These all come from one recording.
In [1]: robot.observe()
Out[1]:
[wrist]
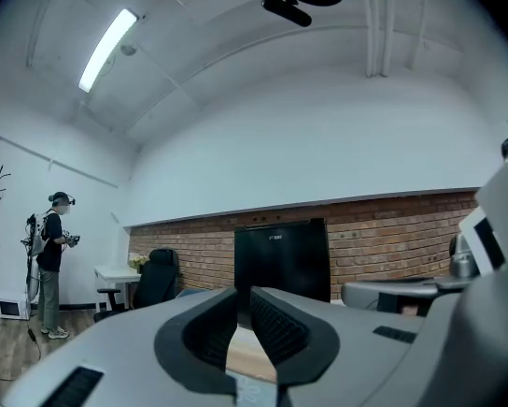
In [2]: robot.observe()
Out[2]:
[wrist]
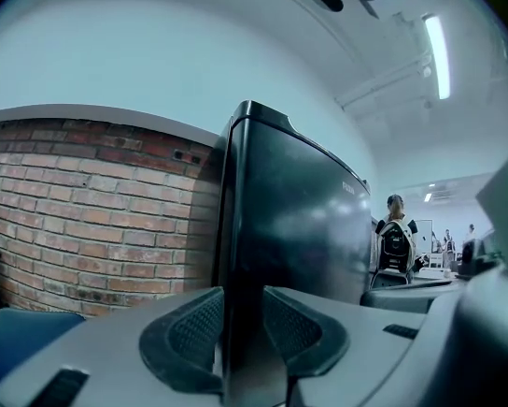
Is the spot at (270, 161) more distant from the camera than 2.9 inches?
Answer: Yes
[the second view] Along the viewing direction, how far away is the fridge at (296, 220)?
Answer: About 6.0 inches
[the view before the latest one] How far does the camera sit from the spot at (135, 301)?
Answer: About 38.5 inches
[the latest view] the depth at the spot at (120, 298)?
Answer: About 12.3 inches
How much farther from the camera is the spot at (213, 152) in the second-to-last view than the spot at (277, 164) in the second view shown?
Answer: 49.2 inches
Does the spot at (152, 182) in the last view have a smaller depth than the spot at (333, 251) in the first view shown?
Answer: Yes
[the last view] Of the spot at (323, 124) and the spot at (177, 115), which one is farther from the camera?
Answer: The spot at (323, 124)
